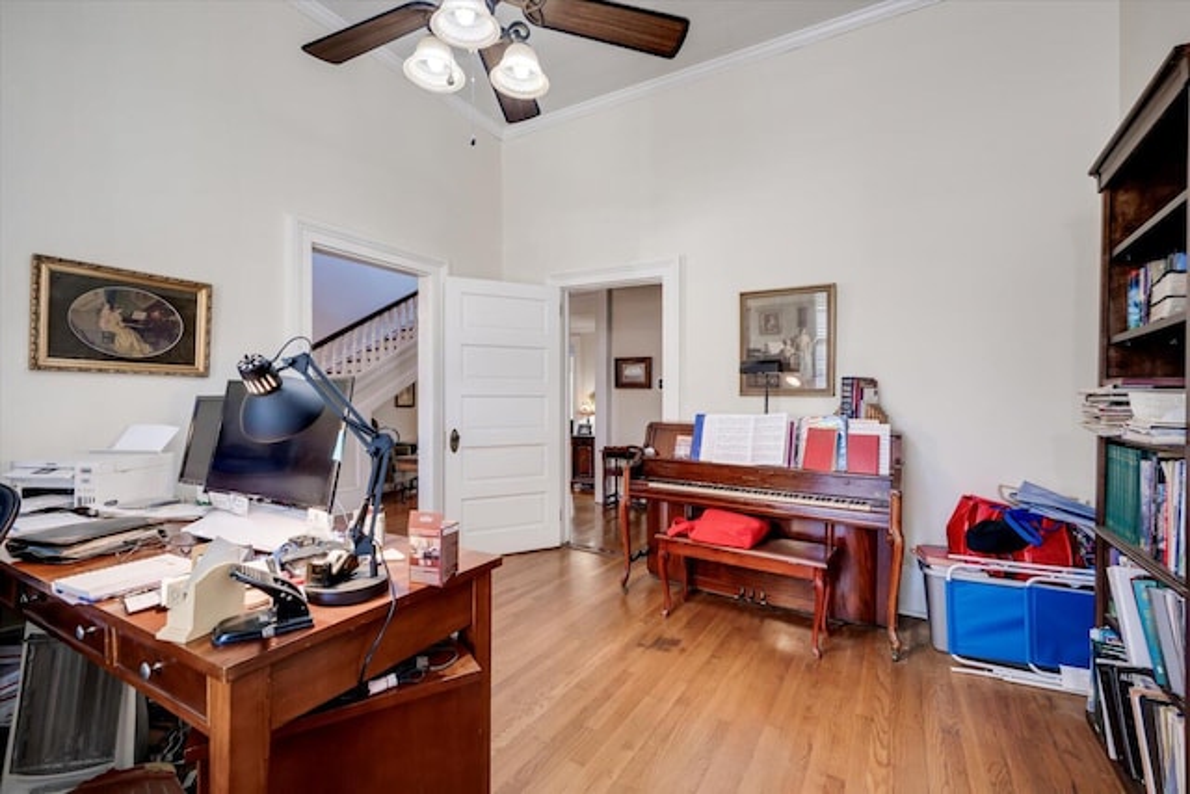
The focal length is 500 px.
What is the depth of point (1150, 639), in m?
1.519
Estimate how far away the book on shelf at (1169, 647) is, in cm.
141.9
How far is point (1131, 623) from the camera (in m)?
1.620
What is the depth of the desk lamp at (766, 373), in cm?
314.1
